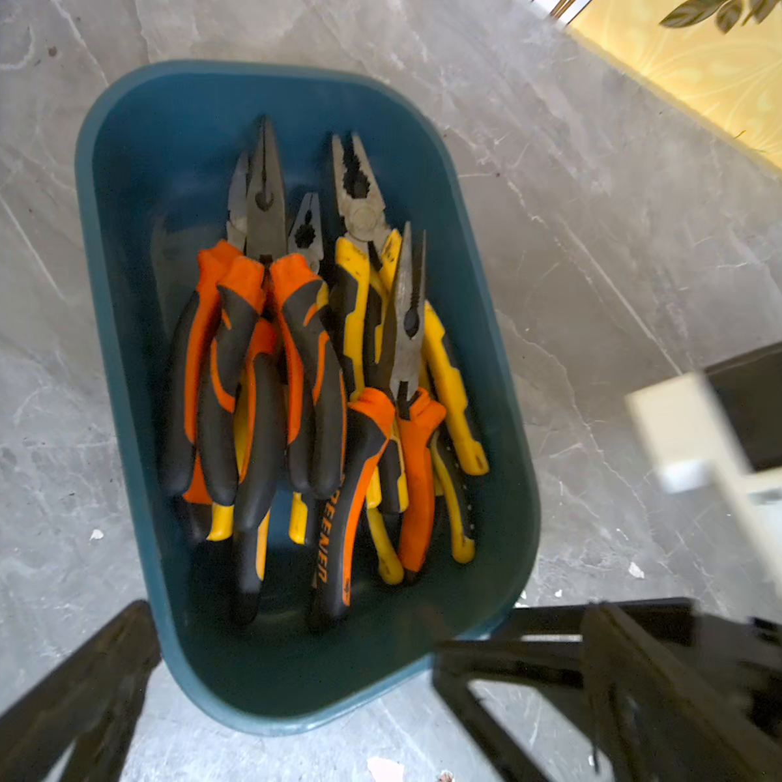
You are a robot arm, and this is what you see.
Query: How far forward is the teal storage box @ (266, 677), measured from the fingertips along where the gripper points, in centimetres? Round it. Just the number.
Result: 4
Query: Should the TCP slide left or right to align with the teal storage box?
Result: left
